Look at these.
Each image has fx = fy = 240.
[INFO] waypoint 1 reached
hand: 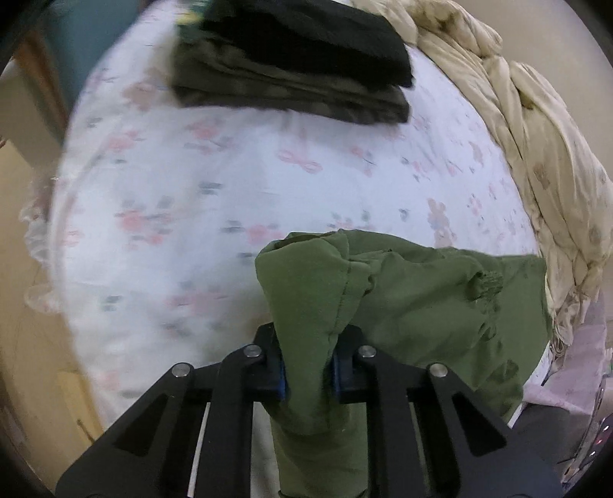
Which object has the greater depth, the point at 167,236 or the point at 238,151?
point at 238,151

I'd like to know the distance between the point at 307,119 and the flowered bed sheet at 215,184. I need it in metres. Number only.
0.14

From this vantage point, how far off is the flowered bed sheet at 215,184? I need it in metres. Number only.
0.20

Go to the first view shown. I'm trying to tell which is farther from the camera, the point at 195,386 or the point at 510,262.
point at 510,262

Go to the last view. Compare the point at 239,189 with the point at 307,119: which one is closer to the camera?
point at 239,189

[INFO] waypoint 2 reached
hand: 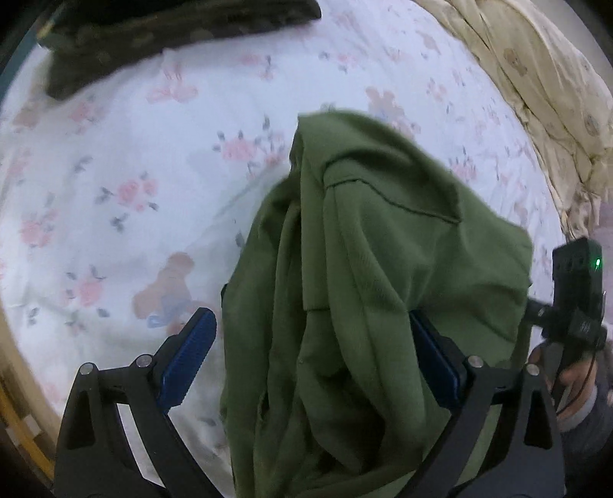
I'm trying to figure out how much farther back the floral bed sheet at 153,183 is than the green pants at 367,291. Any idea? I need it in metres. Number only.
0.05

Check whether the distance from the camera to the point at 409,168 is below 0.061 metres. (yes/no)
No

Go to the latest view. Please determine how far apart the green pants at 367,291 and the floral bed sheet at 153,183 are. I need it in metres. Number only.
0.15

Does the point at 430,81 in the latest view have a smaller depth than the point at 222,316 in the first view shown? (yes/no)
No

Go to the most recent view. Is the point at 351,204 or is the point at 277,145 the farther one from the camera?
point at 277,145

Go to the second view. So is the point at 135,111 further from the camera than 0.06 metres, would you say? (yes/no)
Yes

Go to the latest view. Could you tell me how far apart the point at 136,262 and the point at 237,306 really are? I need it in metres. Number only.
0.08

